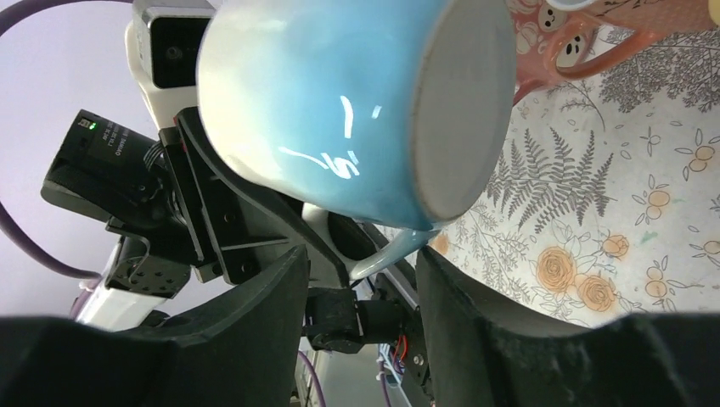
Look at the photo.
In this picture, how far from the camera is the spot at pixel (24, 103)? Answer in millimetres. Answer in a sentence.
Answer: Measured from the camera, the spot at pixel (24, 103) is 566 mm away.
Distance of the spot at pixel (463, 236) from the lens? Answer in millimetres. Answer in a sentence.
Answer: From the lens, the spot at pixel (463, 236) is about 440 mm away.
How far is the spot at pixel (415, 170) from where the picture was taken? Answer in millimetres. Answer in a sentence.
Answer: Seen from the camera, the spot at pixel (415, 170) lies at a depth of 98 mm.
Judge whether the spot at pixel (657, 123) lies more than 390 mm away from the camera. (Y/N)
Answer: N
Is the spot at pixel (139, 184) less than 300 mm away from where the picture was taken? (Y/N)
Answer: Y
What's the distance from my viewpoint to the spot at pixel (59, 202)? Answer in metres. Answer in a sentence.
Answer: From the viewpoint of this photo, the spot at pixel (59, 202) is 0.247 m away.
